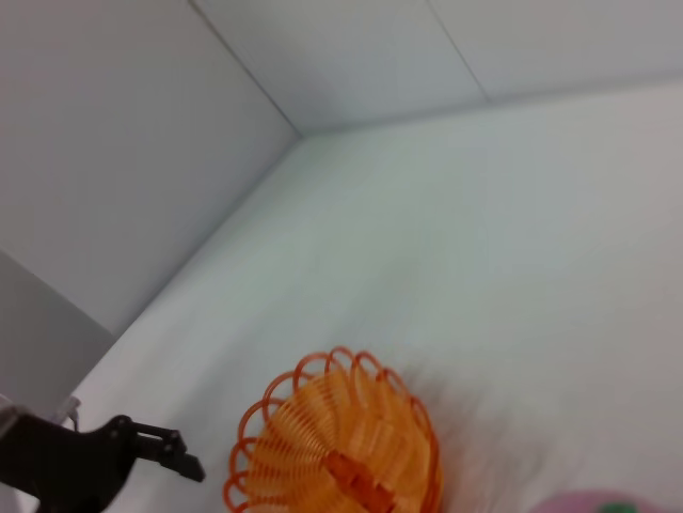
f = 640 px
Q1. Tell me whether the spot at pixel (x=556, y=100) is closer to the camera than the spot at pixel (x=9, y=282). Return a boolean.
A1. True

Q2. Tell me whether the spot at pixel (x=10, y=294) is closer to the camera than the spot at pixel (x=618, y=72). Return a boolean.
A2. False

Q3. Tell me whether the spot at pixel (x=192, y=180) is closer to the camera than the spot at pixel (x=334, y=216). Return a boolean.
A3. False

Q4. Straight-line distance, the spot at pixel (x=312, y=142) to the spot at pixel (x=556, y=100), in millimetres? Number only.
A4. 444

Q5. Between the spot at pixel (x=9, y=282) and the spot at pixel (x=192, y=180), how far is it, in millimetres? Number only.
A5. 397

